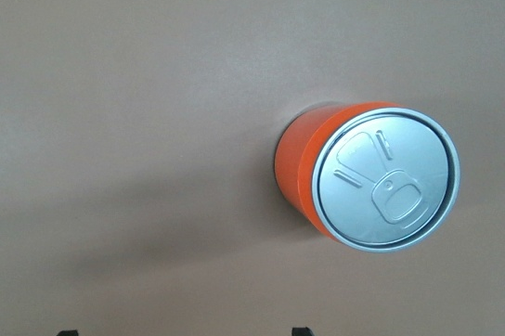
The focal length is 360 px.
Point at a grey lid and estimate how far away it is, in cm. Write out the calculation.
Location: (386, 173)
Edges: (313, 179), (459, 179)
Apparent size = 459 - 313 = 146 px
Physical size ≈ 16.3 cm
Depth = focal length * physical size / apparent size = 360 * 16.3 / 146 = 40.2 cm
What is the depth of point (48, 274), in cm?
65.3
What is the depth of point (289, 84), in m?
0.573
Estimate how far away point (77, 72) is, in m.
0.574
